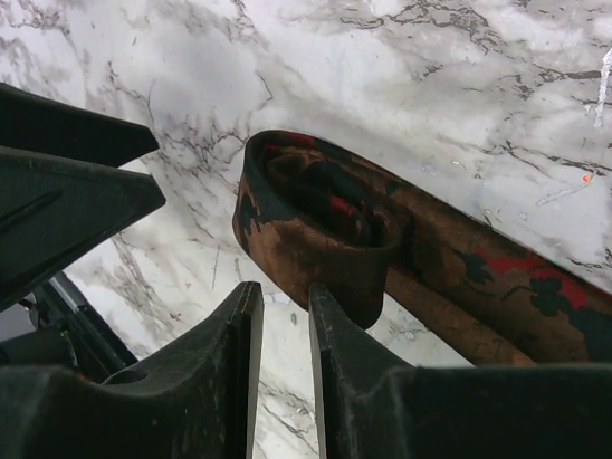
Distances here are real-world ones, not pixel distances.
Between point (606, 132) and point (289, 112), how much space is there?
0.131 metres

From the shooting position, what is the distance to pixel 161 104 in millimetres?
278

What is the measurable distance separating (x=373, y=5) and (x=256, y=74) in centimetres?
7.1

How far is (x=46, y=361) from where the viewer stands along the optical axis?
0.397 m

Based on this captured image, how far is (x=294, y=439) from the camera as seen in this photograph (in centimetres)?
25.7

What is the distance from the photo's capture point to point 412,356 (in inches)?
7.70

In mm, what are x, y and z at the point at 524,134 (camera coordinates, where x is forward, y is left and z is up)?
(151, -75, 33)

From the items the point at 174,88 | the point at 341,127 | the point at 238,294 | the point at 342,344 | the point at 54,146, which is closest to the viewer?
the point at 342,344

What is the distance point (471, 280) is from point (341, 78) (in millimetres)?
102

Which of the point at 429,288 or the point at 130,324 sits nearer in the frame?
the point at 429,288

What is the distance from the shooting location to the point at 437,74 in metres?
0.166

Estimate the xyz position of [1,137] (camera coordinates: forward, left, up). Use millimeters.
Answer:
(210, 148, 45)

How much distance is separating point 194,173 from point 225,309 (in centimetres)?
17.2

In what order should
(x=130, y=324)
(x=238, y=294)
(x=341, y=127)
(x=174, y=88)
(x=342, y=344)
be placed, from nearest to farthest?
(x=342, y=344) → (x=238, y=294) → (x=341, y=127) → (x=174, y=88) → (x=130, y=324)

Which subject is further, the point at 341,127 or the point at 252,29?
the point at 252,29

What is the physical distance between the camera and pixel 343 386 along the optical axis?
2.47 inches

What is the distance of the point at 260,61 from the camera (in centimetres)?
22.0

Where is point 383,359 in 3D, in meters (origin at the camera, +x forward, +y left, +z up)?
(0.081, -0.014, -0.024)

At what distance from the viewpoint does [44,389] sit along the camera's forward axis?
34 millimetres

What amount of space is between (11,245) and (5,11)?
37.3 cm

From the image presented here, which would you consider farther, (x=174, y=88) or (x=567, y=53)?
(x=174, y=88)

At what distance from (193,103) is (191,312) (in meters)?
0.138

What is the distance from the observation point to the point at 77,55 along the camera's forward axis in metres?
0.334
